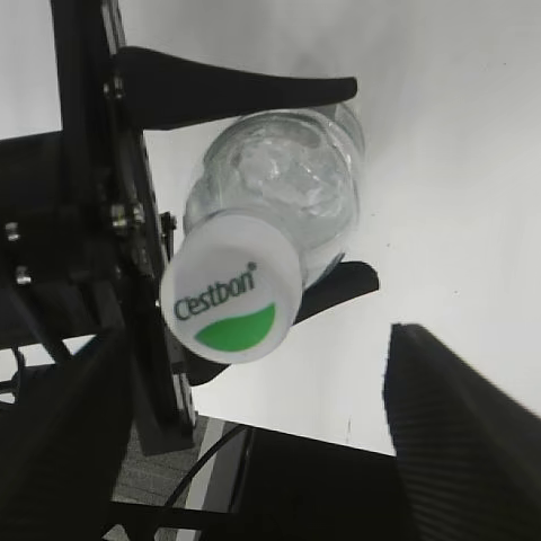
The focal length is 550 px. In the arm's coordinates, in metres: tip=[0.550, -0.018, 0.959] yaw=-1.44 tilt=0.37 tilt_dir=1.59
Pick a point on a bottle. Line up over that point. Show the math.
Bottle: at (285, 182)
Spot straight below the gripper: (269, 351)
Gap right in the picture ≈ -0.014 m (as if seen from straight overhead; perspective puts the point's pixel right of the landing spot)
Gap up in the picture ≈ 0.024 m
Picture right, in the arm's axes = (cos(yaw), sin(yaw)) = (cos(-1.44), sin(-1.44)) = (0.130, -0.991)
Picture up, in the arm's axes = (-sin(yaw), cos(yaw)) = (0.991, 0.130)
Move = gap right × picture right + gap up × picture up = -0.014 × (0.130, -0.991) + 0.024 × (0.991, 0.130) = (0.022, 0.017) m
Goal = tip + move = (0.550, -0.018) + (0.022, 0.017) = (0.572, -0.001) m
Length of the move = √(0.022² + 0.017²) = 0.028 m
Already lined up (within 0.02 m)? 0.028 ≥ 0.02, so no
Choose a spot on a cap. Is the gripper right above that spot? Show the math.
Cap: at (231, 302)
Spot straight below the gripper: (269, 351)
Gap right in the picture ≈ -0.007 m
Gap up in the picture ≈ 0.012 m
Picture right, in the arm's axes = (cos(yaw), sin(yaw)) = (cos(-1.44), sin(-1.44)) = (0.130, -0.991)
Picture up, in the arm's axes = (-sin(yaw), cos(yaw)) = (0.991, 0.130)
Move = gap right × picture right + gap up × picture up = -0.007 × (0.130, -0.991) + 0.012 × (0.991, 0.130) = (0.011, 0.008) m
Goal = tip + move = (0.550, -0.018) + (0.011, 0.008) = (0.561, -0.010) m
Length of the move = √(0.011² + 0.008²) = 0.014 m
Lined up (within 0.02 m)? 0.014 < 0.02, so yes
